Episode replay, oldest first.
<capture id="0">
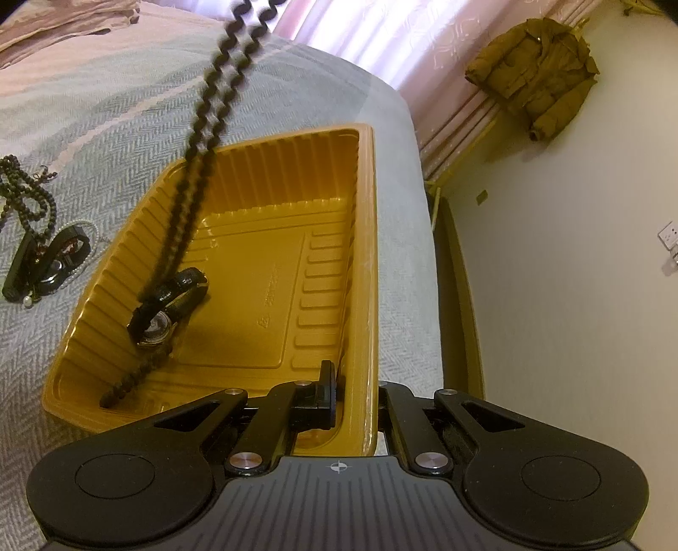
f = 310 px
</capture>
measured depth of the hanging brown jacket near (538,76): 110 centimetres
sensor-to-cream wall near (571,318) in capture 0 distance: 97 centimetres
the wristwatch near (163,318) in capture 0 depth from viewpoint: 22 centimetres
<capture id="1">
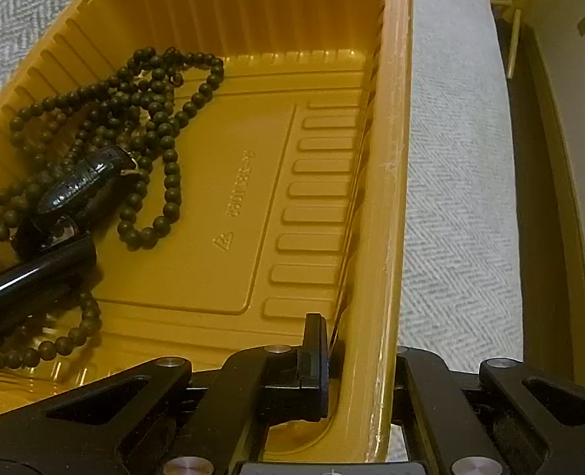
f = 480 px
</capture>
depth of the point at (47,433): 6 centimetres
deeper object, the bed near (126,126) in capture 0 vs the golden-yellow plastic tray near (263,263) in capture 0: the bed
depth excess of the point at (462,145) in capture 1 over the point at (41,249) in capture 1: 14 centimetres
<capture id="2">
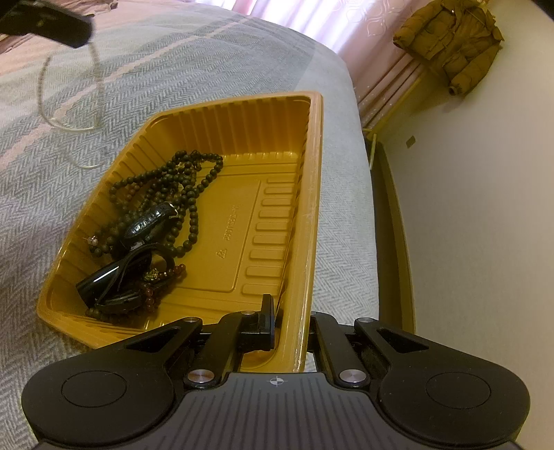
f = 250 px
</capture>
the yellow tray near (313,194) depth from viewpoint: 15 centimetres
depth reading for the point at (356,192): 40 centimetres
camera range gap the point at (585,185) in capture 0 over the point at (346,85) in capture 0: 21 centimetres
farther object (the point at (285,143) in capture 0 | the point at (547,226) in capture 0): the point at (547,226) in capture 0
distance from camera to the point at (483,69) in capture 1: 44 centimetres
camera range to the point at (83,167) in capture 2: 23 centimetres
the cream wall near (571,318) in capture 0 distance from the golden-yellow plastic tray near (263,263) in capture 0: 120 centimetres
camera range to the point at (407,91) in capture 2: 143 centimetres
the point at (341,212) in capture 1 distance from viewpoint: 21 centimetres
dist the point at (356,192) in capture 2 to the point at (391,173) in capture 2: 164 centimetres
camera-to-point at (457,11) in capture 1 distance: 49 centimetres
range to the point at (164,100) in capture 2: 34 centimetres
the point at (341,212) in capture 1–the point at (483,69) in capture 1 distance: 33 centimetres
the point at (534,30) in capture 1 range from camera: 182 centimetres
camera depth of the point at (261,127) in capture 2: 26 centimetres
